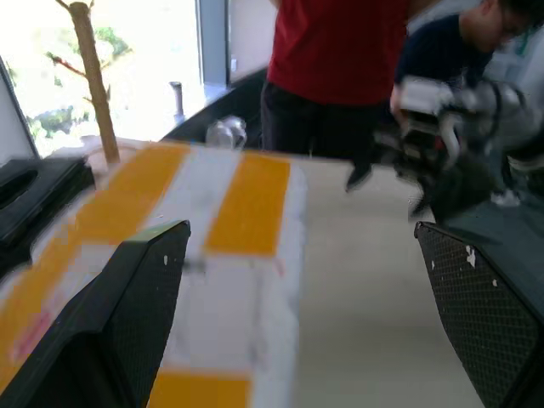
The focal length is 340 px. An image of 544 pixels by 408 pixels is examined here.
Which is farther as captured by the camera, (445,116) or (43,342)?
(445,116)

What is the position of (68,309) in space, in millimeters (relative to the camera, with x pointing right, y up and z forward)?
(-37, -19, 61)

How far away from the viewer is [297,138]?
3.255ft

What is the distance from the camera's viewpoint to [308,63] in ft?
3.08

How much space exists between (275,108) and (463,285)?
37.75 inches

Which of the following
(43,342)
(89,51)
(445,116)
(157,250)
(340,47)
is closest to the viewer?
(43,342)

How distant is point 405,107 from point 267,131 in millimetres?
708

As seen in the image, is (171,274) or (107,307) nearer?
(107,307)

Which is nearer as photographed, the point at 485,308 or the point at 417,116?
the point at 485,308

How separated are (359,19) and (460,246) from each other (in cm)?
99.0

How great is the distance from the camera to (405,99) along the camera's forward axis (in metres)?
0.34

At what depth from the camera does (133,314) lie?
0.215ft

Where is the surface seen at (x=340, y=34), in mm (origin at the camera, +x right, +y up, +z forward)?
(188, 467, 914)

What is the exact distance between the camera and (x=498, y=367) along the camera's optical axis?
6.5 centimetres

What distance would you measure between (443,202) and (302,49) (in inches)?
28.82

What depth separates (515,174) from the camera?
0.40 meters

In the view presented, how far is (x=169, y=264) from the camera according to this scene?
0.284ft

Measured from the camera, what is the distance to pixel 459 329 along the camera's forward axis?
0.08 metres

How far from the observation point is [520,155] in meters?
0.39

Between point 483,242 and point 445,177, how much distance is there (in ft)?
0.96

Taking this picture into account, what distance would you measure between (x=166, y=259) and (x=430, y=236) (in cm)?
7.2

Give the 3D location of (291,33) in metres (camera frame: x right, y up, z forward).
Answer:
(0.057, 0.478, 0.934)

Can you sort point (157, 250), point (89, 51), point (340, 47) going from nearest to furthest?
point (157, 250) < point (89, 51) < point (340, 47)
